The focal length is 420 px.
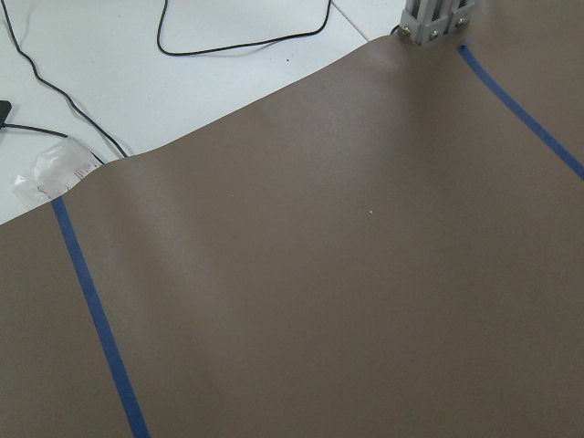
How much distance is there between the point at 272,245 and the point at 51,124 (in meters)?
0.313

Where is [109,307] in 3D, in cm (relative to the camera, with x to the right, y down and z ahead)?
(-14.3, 6.8, 33.3)

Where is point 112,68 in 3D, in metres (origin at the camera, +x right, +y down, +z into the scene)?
(-0.216, -0.183, 0.510)

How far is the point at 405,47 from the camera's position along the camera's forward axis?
42.9cm

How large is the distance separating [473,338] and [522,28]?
0.324m

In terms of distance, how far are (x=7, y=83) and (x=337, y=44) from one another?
40.2cm

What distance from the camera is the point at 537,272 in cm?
32.3

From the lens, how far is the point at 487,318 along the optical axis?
0.312m

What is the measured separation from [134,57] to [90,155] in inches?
5.74

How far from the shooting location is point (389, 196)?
36.0 centimetres

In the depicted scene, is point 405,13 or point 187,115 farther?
point 187,115

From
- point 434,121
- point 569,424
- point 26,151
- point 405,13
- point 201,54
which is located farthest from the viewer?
point 201,54

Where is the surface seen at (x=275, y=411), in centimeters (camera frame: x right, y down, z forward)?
(-1.2, 13.2, 29.4)

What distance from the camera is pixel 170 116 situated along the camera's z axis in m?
0.474

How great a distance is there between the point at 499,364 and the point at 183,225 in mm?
265

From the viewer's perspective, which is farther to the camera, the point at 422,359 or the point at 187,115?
the point at 187,115

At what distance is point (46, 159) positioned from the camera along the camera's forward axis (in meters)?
0.455

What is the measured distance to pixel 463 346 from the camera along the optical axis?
0.304m

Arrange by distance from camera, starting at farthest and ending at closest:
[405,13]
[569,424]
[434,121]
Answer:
[405,13] > [434,121] > [569,424]

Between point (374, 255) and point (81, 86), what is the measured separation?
15.74 inches

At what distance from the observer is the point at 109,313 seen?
331mm

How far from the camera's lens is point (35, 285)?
1.132 ft
